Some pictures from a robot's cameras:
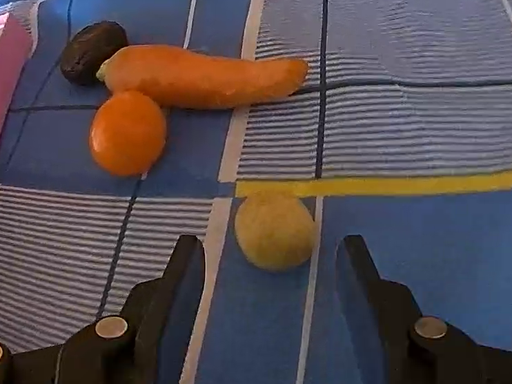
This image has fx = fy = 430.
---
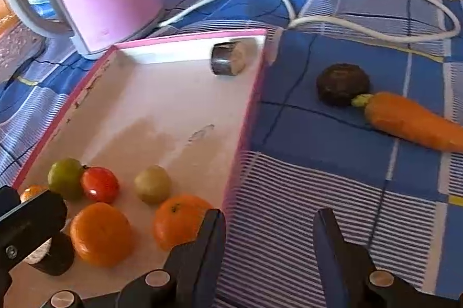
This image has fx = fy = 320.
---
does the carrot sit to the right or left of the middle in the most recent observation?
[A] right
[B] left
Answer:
[A] right
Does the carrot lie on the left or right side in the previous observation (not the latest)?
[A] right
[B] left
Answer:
[B] left
